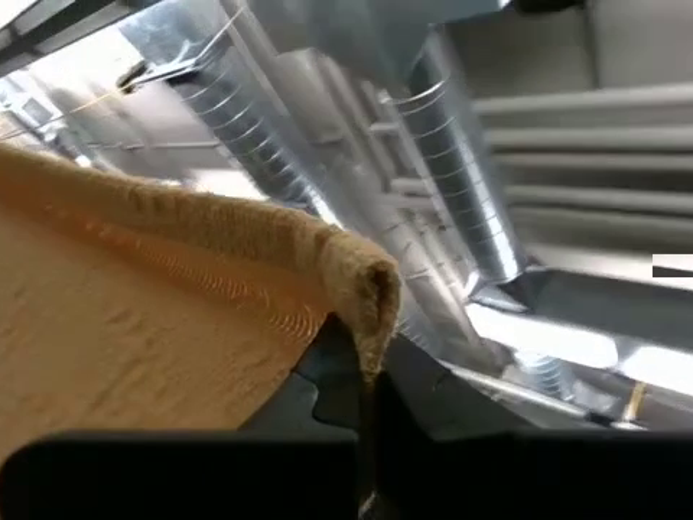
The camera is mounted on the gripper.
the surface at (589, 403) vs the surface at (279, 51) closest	surface at (279, 51)
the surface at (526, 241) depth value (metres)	2.6
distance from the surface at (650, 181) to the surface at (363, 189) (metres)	1.6
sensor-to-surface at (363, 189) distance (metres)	3.2
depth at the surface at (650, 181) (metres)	2.0
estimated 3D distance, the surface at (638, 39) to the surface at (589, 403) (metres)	2.2
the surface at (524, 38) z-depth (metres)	1.8
